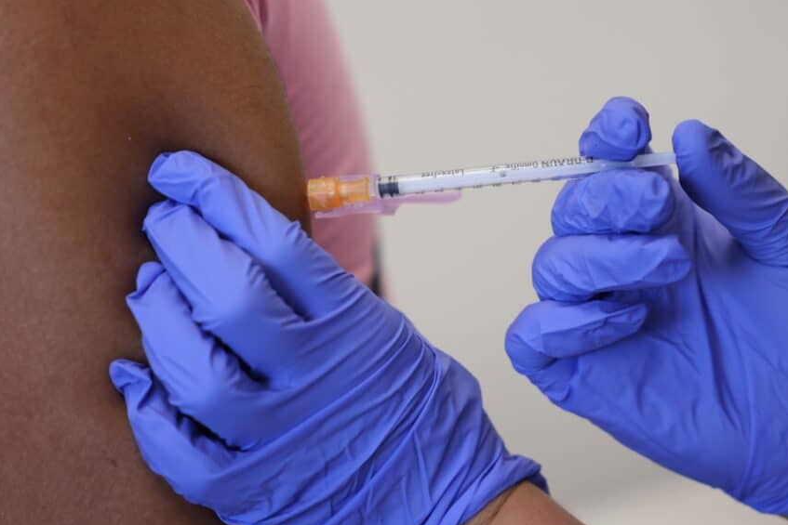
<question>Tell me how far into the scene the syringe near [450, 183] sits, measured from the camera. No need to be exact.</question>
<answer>37 centimeters</answer>
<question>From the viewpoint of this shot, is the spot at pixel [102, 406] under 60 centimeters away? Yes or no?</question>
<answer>Yes</answer>
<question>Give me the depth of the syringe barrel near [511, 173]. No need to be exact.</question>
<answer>37 centimeters</answer>
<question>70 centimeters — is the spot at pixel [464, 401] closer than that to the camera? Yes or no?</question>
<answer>Yes</answer>
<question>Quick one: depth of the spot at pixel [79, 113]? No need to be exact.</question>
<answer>31 centimeters</answer>
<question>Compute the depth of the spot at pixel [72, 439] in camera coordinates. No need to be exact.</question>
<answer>32 centimeters</answer>
